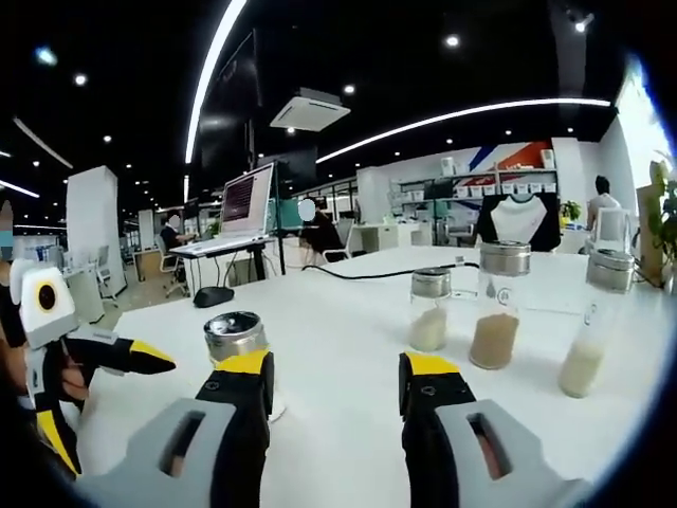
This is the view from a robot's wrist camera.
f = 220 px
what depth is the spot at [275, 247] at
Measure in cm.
201.7
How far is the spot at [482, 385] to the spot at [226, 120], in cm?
91.7
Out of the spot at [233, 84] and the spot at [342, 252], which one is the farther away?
spot at [342, 252]
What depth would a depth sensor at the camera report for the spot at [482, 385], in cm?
14.4
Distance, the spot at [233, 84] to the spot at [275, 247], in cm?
158.1
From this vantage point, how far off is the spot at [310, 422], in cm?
13.9
